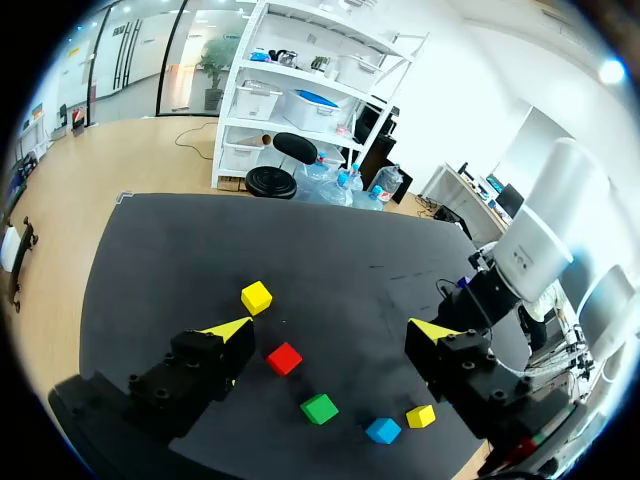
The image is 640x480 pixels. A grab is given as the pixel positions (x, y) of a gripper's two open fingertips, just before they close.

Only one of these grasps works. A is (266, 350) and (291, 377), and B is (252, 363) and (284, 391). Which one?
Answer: A

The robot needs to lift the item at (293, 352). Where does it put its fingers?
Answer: [[268, 346], [296, 375]]

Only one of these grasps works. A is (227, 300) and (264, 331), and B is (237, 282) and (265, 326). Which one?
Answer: B

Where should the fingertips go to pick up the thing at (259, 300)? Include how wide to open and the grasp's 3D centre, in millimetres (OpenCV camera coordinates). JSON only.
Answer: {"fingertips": [[243, 285], [267, 319]], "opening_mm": 60, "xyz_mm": [-103, 80, 269]}

